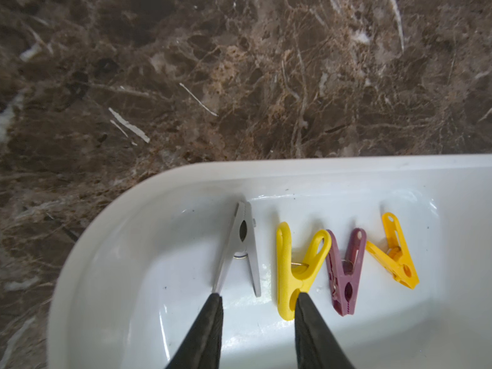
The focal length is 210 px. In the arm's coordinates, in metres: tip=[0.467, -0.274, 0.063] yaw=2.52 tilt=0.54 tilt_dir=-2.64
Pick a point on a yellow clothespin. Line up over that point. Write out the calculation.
Yellow clothespin: pixel (396, 262)
Spot straight below the gripper: (241, 272)
Offset right in the picture ≈ 0.112 m
Offset up in the picture ≈ 0.000 m
Picture right, in the arm's axes = (cos(yaw), sin(yaw)) = (cos(2.52), sin(2.52)) = (-0.813, 0.582)
Picture up, in the arm's axes = (-sin(yaw), cos(yaw)) = (-0.582, -0.813)
Move = offset right × picture right + offset up × picture up = 0.112 × (-0.813, 0.582) + 0.000 × (-0.582, -0.813) = (-0.091, 0.065) m
Goal = tip + move = (0.467, -0.274) + (-0.091, 0.065) = (0.376, -0.209) m
Distance to move = √((-0.091)² + 0.065²) = 0.112 m
Lined up to begin with (within 0.02 m)? 0.112 ≥ 0.02, so no
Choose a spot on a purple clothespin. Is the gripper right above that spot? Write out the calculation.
Purple clothespin: pixel (342, 268)
Spot straight below the gripper: (241, 272)
Offset right in the picture ≈ 0.067 m
Offset up in the picture ≈ -0.001 m
Picture right, in the arm's axes = (cos(yaw), sin(yaw)) = (cos(2.52), sin(2.52)) = (-0.813, 0.582)
Picture up, in the arm's axes = (-sin(yaw), cos(yaw)) = (-0.582, -0.813)
Move = offset right × picture right + offset up × picture up = 0.067 × (-0.813, 0.582) + (-0.001) × (-0.582, -0.813) = (-0.054, 0.040) m
Goal = tip + move = (0.467, -0.274) + (-0.054, 0.040) = (0.413, -0.234) m
Distance to move = √((-0.054)² + 0.040²) = 0.067 m
Lined up (within 0.02 m)? 0.067 ≥ 0.02, so no
